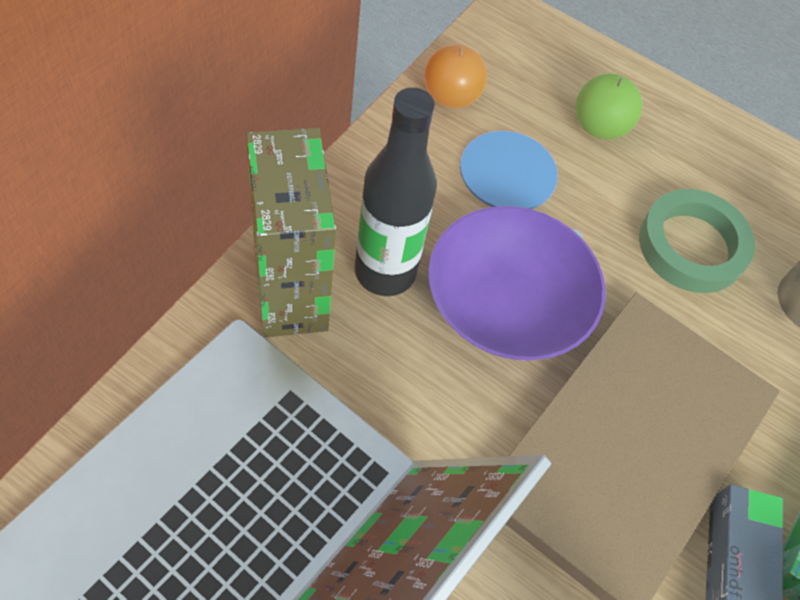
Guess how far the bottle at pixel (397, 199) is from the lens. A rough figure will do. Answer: 70 centimetres.
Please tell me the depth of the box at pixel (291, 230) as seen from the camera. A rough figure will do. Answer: 65 centimetres.
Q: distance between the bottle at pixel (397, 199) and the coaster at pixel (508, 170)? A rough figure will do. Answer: 25 centimetres.
